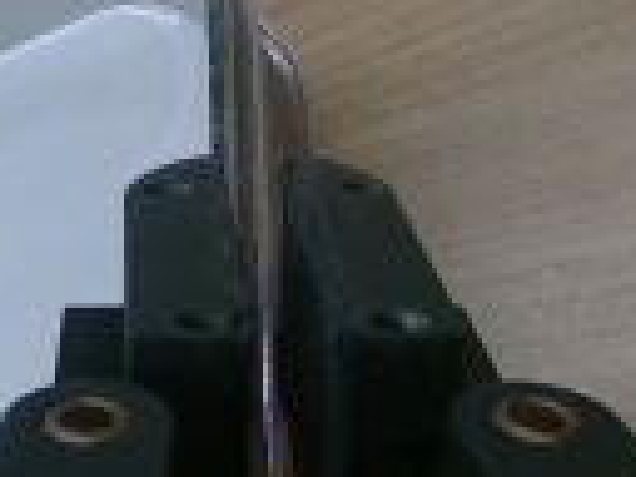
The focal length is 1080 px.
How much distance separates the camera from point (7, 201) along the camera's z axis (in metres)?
0.17

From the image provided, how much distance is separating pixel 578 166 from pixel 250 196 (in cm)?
5.8

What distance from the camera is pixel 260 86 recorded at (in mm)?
126

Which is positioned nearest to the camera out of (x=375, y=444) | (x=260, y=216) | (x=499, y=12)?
(x=375, y=444)

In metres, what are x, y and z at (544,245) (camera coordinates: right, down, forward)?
(0.028, 0.001, 0.145)

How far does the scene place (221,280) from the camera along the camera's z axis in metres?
0.08

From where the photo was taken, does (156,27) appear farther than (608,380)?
Yes

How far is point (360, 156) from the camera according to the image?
158 mm

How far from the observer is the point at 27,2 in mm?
169

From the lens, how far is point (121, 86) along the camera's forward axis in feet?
0.54

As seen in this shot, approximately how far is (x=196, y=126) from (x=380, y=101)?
2.7cm

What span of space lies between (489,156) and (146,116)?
51mm

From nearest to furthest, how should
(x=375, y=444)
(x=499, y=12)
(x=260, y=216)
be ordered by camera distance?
(x=375, y=444)
(x=260, y=216)
(x=499, y=12)

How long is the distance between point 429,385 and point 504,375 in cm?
6.4

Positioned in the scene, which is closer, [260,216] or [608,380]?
[260,216]

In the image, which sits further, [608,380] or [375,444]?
[608,380]

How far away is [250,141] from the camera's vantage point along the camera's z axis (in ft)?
0.37

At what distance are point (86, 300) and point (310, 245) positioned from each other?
0.241ft

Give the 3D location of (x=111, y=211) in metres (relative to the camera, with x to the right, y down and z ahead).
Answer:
(-0.031, -0.004, 0.159)

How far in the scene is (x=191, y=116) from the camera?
0.16 metres

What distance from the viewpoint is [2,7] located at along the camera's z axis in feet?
0.56

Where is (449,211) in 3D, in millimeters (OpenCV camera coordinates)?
(17, -4, 151)

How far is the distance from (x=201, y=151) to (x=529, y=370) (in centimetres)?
5.4
